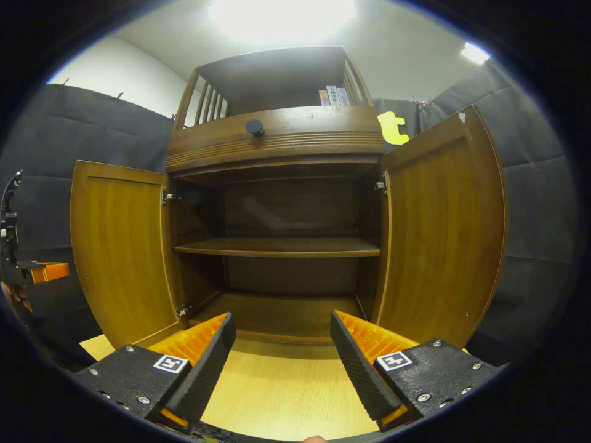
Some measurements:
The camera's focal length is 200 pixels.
So which is further, the spot at [396, 122] or the spot at [152, 267]?
A. the spot at [396, 122]
B. the spot at [152, 267]
Answer: A
So which is further, the spot at [428, 226] or the spot at [233, 229]?
A. the spot at [233, 229]
B. the spot at [428, 226]
Answer: A
So which is further, the spot at [373, 178] or the spot at [309, 219]?
A. the spot at [373, 178]
B. the spot at [309, 219]
Answer: B
Could you check if the spot at [179, 242] is closer to the camera than 21 centimetres?
A. Yes
B. No
Answer: B
